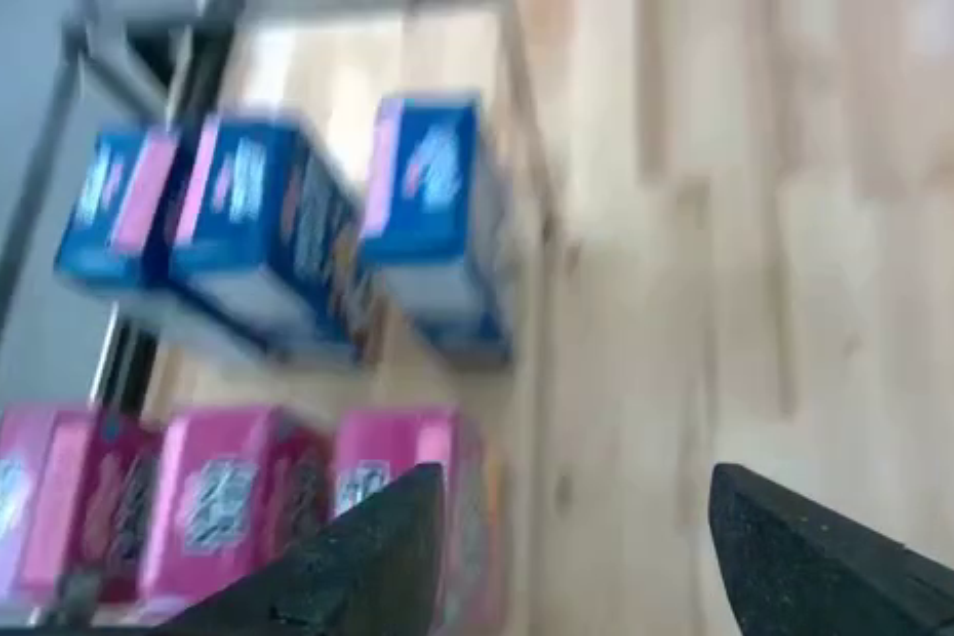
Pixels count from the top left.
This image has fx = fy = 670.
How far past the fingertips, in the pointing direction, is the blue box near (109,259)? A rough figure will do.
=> Roughly 16 cm
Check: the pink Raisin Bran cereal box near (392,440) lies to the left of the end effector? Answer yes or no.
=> Yes
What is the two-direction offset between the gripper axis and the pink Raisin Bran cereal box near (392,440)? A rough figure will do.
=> 5 cm left, 4 cm down
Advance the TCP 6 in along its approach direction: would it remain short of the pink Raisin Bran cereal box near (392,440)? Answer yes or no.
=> No
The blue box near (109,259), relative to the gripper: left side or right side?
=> Left
